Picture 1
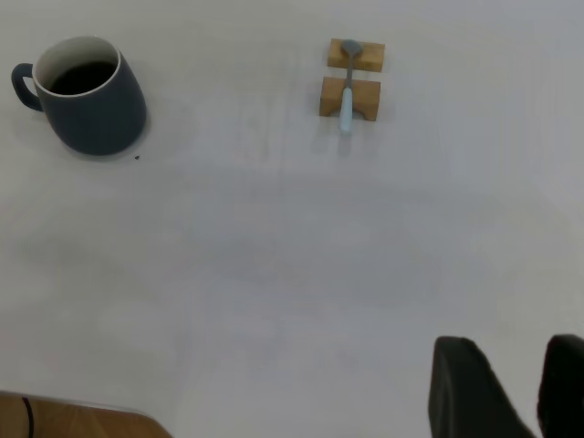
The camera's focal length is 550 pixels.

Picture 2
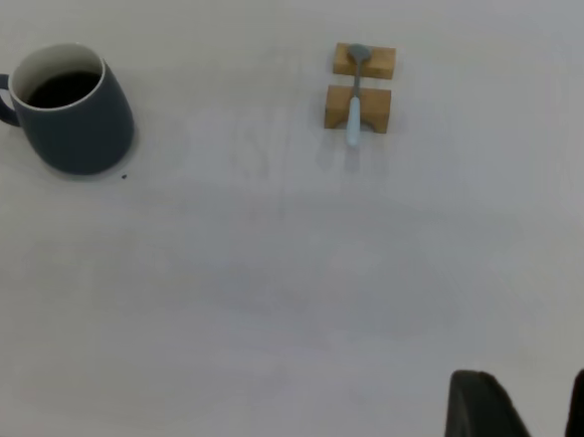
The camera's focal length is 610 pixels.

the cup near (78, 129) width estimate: 89 millimeters
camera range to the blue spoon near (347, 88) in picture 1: 563 millimeters
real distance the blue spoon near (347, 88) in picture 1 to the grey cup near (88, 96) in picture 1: 247 millimeters
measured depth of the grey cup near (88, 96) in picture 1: 487 millimeters
